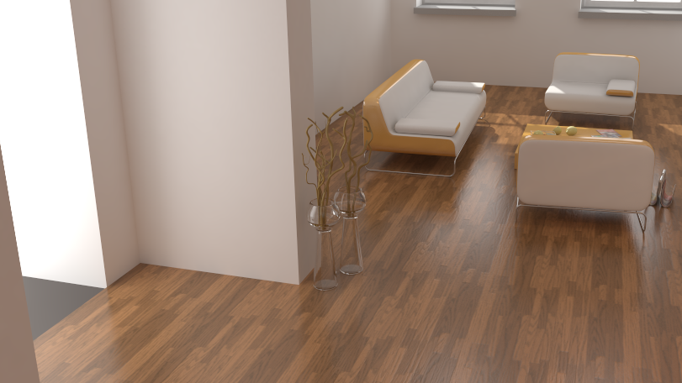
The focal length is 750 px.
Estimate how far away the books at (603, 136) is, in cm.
695.7
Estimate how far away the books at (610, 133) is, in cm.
710.7
